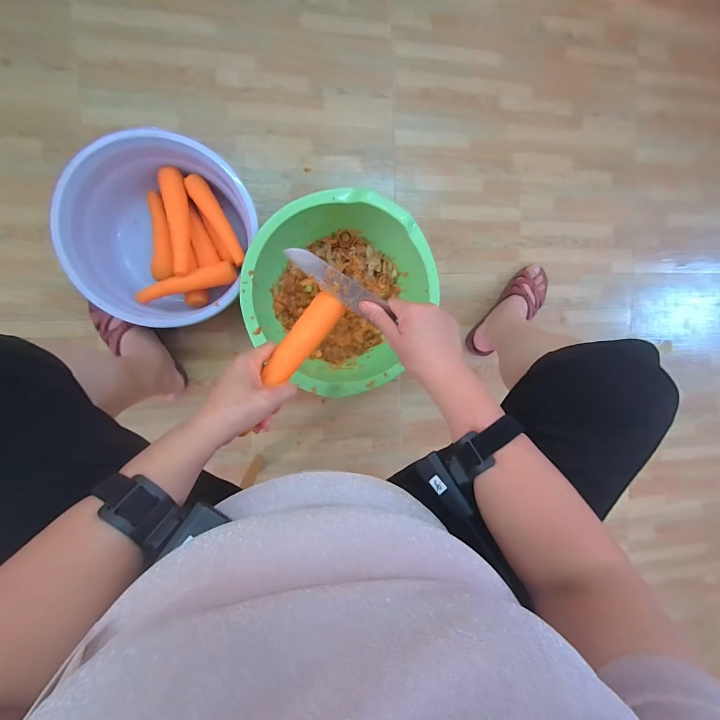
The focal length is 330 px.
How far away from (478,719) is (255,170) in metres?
0.783

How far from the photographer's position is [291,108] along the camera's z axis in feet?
2.128

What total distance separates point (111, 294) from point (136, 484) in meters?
0.439

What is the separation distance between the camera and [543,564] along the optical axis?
0.854 ft

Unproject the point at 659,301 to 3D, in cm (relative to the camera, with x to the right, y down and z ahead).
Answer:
(76.0, -14.8, 84.1)

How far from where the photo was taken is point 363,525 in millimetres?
232

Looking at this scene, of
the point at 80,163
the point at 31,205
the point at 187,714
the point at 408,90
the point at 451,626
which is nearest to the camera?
the point at 187,714

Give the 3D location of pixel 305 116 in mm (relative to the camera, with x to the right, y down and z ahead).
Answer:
(-108, -482, 656)

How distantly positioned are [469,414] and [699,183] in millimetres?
999

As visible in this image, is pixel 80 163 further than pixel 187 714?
Yes

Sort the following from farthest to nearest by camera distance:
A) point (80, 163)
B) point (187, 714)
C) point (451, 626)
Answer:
point (80, 163)
point (451, 626)
point (187, 714)

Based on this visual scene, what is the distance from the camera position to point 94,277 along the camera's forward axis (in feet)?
1.776

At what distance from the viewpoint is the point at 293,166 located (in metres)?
0.663

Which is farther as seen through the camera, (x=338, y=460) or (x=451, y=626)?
(x=338, y=460)

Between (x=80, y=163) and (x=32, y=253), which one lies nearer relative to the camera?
(x=80, y=163)

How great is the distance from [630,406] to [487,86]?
0.757m

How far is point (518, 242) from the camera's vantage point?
29.92 inches

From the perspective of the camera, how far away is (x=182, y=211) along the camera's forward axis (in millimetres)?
584

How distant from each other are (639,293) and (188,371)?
1069 mm

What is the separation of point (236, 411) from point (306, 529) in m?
0.130

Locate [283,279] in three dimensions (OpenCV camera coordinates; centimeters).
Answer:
(-15.0, -15.8, 64.5)

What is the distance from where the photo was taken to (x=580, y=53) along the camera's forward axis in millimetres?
763

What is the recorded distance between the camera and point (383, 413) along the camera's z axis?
72.6 cm
